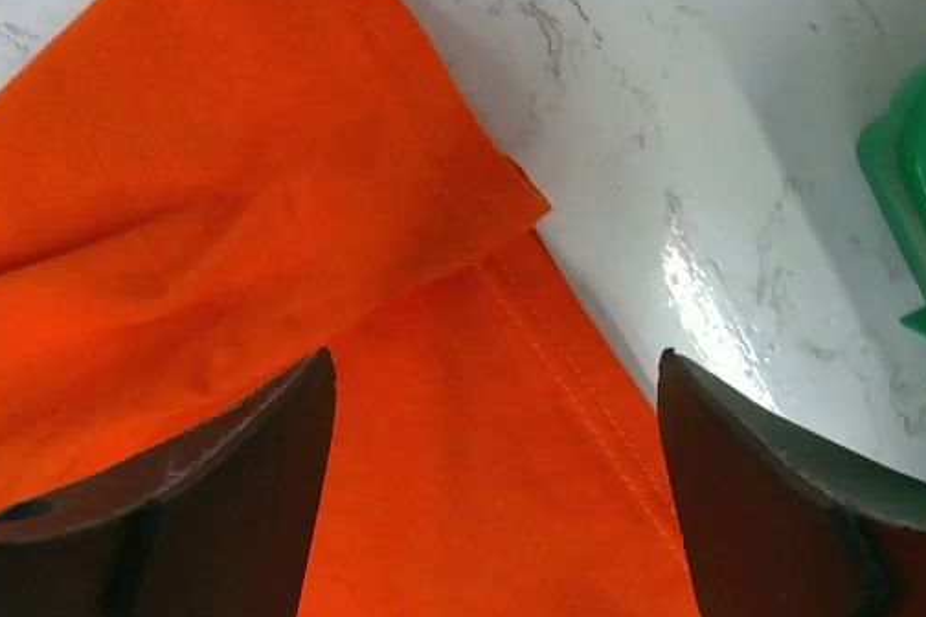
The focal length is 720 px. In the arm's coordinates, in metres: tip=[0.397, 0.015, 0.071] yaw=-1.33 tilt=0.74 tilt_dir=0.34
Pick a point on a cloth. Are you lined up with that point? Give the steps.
Cloth: at (239, 177)
Going straight down, the gripper lands at: (512, 321)
Gap right in the image ≈ -0.073 m
Gap up in the image ≈ 0.041 m
Image right, in the arm's axes = (cos(yaw), sin(yaw)) = (cos(-1.33), sin(-1.33)) = (0.238, -0.971)
Image up, in the arm's axes = (-sin(yaw), cos(yaw)) = (0.971, 0.238)
Move = gap right · image right + gap up · image up = -0.073 · (0.238, -0.971) + 0.041 · (0.971, 0.238) = (0.022, 0.081) m
Target = tip + move = (0.397, 0.015) + (0.022, 0.081) = (0.419, 0.096) m
Distance to move = √(0.022² + 0.081²) = 0.084 m
Lined up (within 0.02 m)? 0.084 ≥ 0.02, so no
